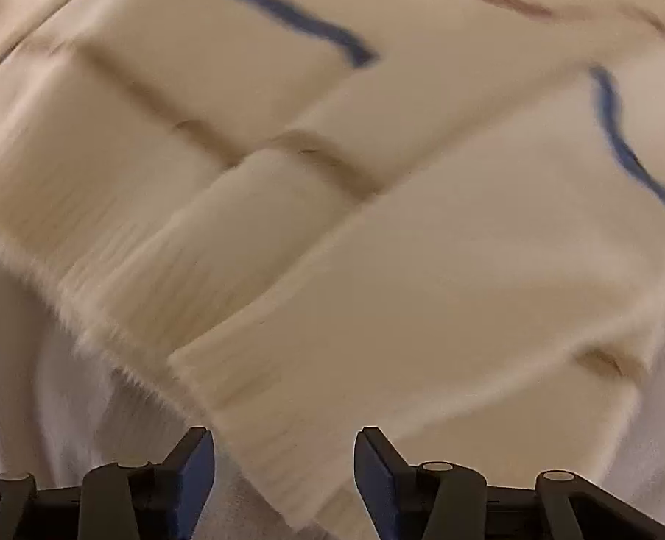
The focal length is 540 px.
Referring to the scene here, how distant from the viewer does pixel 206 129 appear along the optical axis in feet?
0.888

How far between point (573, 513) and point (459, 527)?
0.78 inches

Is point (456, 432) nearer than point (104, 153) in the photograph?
Yes

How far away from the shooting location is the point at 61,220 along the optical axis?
244 millimetres

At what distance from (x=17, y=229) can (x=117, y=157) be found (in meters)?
0.062

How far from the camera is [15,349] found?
0.220 metres

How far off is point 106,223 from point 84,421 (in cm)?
9.3

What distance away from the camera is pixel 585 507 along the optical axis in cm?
8.1

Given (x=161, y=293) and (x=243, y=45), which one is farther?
(x=243, y=45)

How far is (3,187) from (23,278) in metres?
0.055

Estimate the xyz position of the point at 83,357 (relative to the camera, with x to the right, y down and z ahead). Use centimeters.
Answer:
(-10.8, 3.7, 22.1)

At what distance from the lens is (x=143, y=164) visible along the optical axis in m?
0.260

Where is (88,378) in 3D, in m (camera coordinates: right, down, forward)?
(-0.105, 0.046, 0.218)

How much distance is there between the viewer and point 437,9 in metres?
0.331

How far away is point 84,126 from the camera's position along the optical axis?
26.3 centimetres

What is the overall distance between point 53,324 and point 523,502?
0.213 m

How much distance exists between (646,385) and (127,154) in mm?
278

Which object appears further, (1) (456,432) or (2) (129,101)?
(2) (129,101)

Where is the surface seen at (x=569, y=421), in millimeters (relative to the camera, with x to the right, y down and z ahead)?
(99, 60, 207)

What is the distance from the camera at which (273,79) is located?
0.947 feet

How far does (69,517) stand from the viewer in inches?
3.13
